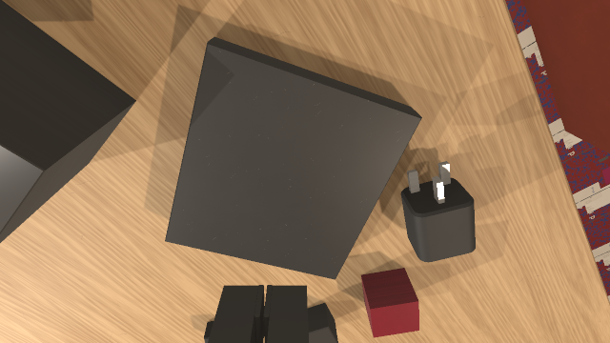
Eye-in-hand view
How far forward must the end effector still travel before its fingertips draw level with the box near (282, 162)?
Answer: Estimated 102 millimeters.
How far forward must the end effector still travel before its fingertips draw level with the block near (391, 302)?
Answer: Estimated 106 millimeters.
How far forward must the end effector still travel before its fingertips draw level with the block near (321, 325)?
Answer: Estimated 118 millimeters.
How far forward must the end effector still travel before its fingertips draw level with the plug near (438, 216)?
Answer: Estimated 94 millimeters.
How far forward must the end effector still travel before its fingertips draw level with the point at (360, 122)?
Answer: Estimated 101 millimeters.
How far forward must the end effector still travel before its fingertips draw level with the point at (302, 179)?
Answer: Estimated 104 millimeters.
